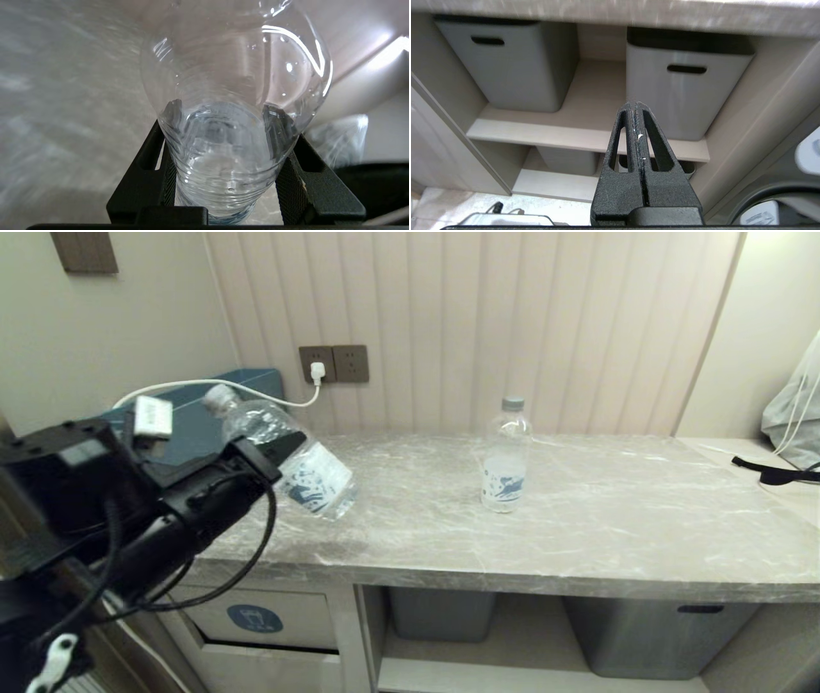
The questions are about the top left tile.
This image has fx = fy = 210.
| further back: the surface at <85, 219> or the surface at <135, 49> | the surface at <135, 49> |
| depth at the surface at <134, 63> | 17 inches |
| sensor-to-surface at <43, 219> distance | 6 inches |
